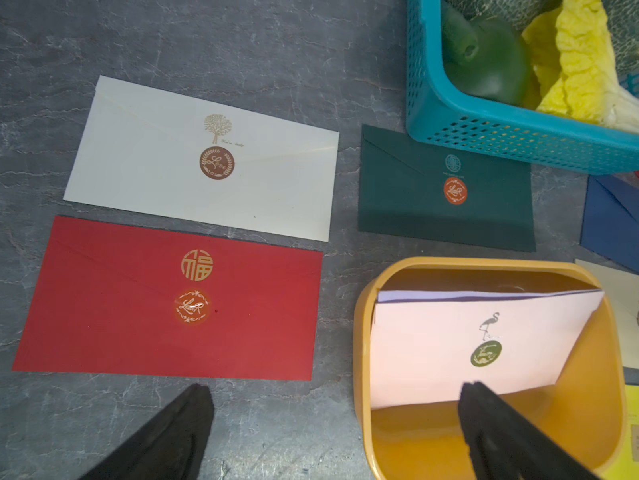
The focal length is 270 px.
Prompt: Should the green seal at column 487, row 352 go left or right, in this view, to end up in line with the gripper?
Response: left

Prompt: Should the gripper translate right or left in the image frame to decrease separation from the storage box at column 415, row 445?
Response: right

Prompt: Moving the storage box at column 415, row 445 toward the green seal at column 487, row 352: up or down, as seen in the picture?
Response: up

